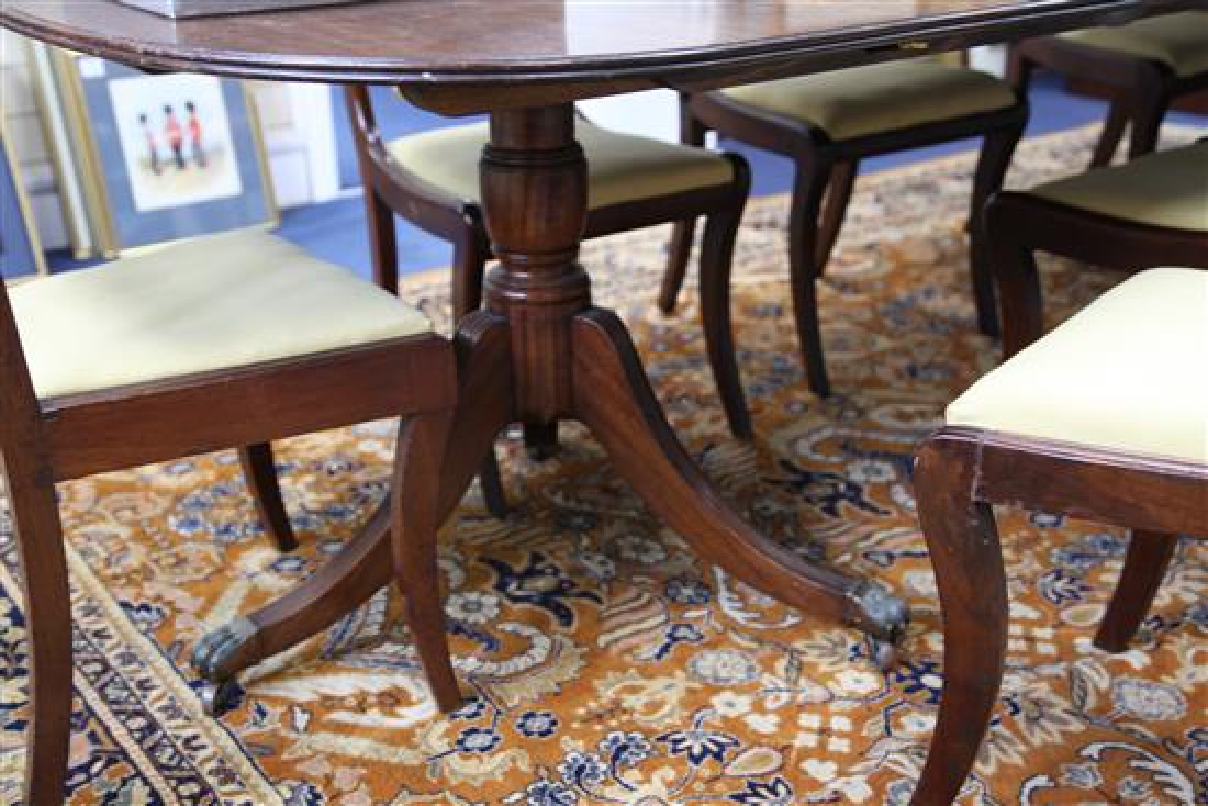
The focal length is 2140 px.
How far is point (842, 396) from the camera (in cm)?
317.9
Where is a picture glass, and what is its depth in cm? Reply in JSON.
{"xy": [172, 152], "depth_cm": 401.5}
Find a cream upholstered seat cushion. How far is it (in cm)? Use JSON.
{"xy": [198, 315], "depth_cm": 221.0}
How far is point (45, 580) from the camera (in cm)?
212.2
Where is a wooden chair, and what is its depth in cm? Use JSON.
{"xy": [613, 209], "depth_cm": 278.2}
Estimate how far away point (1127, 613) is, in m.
2.443
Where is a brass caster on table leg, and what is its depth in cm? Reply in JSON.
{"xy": [879, 620], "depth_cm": 241.5}
